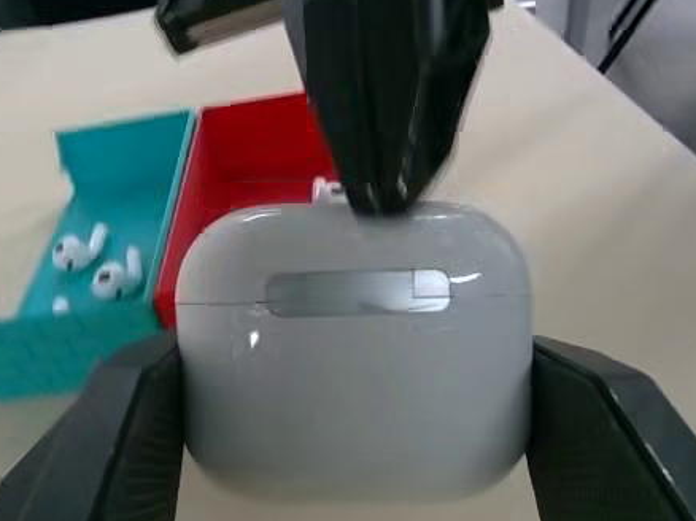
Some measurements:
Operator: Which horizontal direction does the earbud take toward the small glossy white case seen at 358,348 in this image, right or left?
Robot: right
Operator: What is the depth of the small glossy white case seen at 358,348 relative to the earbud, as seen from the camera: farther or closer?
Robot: closer
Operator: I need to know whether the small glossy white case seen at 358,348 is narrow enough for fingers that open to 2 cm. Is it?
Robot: No
